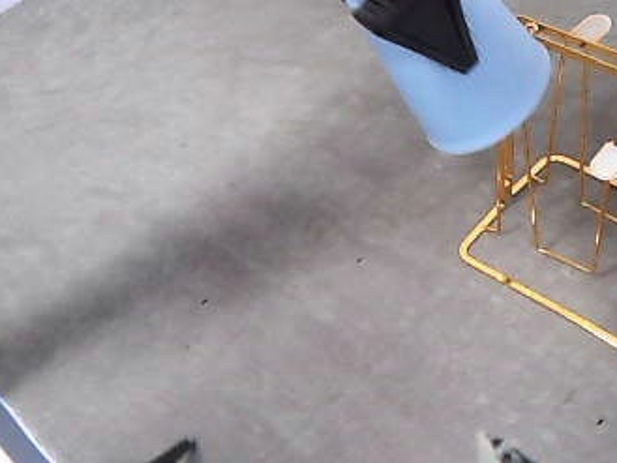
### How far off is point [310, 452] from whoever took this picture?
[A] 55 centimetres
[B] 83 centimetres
[A] 55 centimetres

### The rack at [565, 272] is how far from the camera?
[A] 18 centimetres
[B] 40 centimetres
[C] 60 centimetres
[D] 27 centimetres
[C] 60 centimetres

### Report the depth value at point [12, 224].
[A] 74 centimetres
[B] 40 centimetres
[A] 74 centimetres

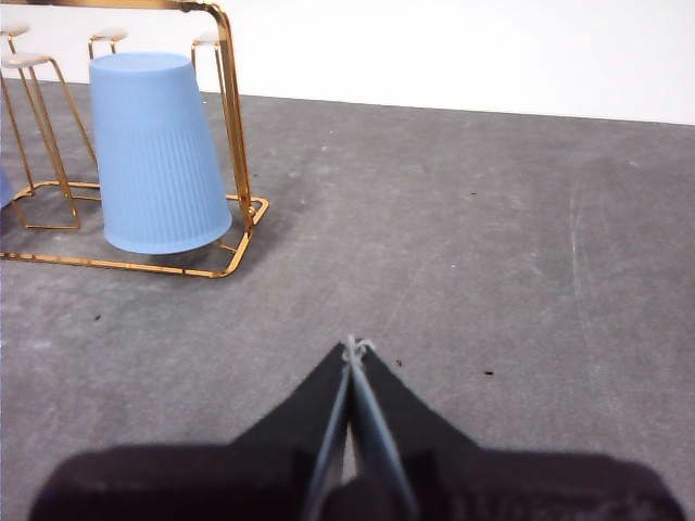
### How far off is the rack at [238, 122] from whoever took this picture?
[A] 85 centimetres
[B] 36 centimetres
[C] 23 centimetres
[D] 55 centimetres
[B] 36 centimetres

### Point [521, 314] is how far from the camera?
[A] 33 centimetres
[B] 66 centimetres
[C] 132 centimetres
[A] 33 centimetres

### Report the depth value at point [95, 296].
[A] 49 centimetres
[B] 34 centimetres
[B] 34 centimetres

